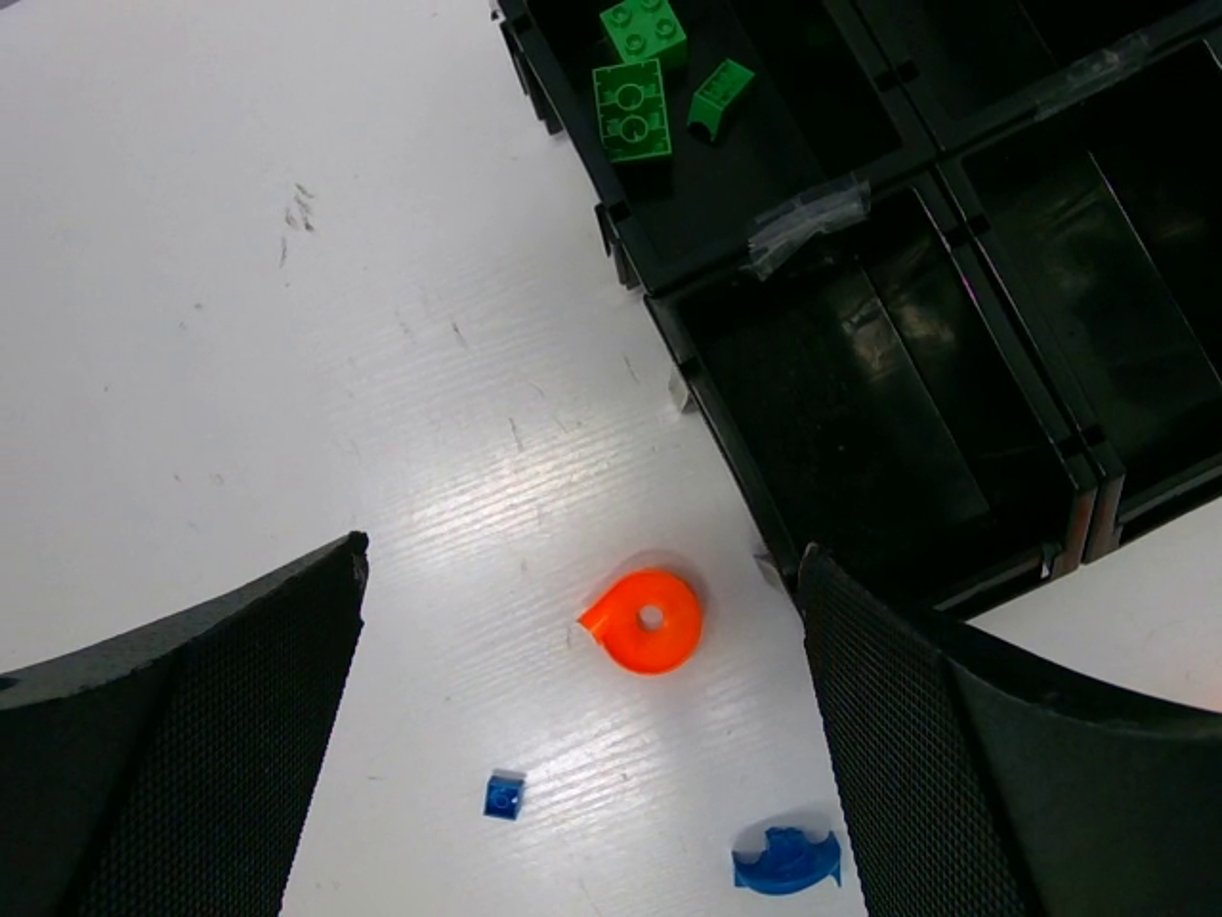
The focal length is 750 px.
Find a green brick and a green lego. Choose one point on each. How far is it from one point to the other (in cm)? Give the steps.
Green brick: pixel (642, 27), depth: about 35.2 cm
Green lego: pixel (631, 96), depth: about 35.2 cm
Offset in the image plane: about 3.3 cm
Depth offset = 35.2 - 35.2 = 0.0 cm
Total distance = sqrt(offset in the image plane^2 + depth offset^2) = sqrt(3.3^2 + 0.0^2) = 3.3 cm
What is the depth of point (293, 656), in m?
0.115
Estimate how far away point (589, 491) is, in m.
0.364
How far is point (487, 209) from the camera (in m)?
0.375
